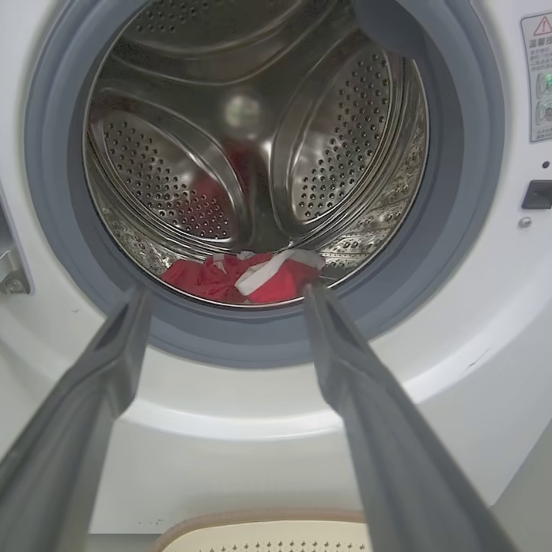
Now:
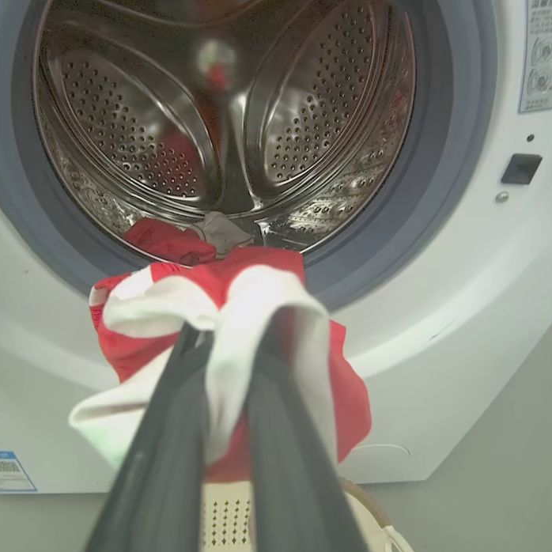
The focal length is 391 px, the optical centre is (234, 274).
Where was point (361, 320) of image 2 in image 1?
[397, 350]
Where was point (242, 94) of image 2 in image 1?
[268, 141]
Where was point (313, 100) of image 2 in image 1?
[336, 142]
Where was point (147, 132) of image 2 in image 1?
[180, 181]
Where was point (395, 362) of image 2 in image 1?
[432, 392]
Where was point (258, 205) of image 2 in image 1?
[289, 243]
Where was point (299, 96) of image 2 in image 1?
[322, 139]
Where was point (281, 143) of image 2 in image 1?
[308, 183]
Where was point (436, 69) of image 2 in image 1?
[446, 109]
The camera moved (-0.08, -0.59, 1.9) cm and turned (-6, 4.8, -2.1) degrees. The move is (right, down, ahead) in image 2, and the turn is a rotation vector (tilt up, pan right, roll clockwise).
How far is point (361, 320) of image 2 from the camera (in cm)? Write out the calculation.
Same point in image 1: (397, 350)
Lens distortion: small
Without the rotation = (397, 350) rotated by (6, -4.8, 2.1) degrees = (356, 312)
Shift in y = 312 − 320 = -8 px, too small to triangulate
Depth by eye ≈ 36.3 cm
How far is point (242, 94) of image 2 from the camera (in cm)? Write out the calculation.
Same point in image 1: (268, 141)
Lens distortion: small
Without the rotation = (268, 141) rotated by (6, -4.8, 2.1) degrees = (242, 95)
Shift in y = 95 − 94 = 1 px, too small to triangulate
Depth by eye ≈ 59.7 cm
